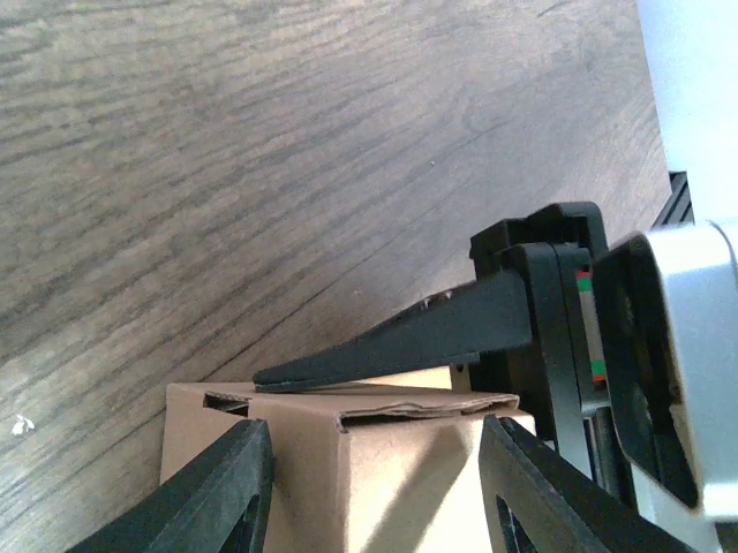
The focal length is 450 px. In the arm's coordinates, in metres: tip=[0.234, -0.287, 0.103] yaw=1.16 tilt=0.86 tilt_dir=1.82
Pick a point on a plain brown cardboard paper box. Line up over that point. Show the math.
Plain brown cardboard paper box: pixel (377, 472)
Spot straight below the gripper: (376, 444)
Gap right in the picture ≈ -0.006 m
Gap up in the picture ≈ -0.003 m
Picture right, in the arm's axes = (cos(yaw), sin(yaw)) = (cos(1.16), sin(1.16)) = (0.399, 0.917)
Picture up, in the arm's axes = (-sin(yaw), cos(yaw)) = (-0.917, 0.399)
Move = gap right · picture right + gap up · picture up = -0.006 · (0.399, 0.917) + (-0.003) · (-0.917, 0.399) = (0.000, -0.007) m
Target = tip + move = (0.234, -0.287) + (0.000, -0.007) = (0.234, -0.294) m
Length of the move = √(0.000² + (-0.007)²) = 0.007 m
Lined up before the move (within 0.02 m)? 0.007 < 0.02, so yes
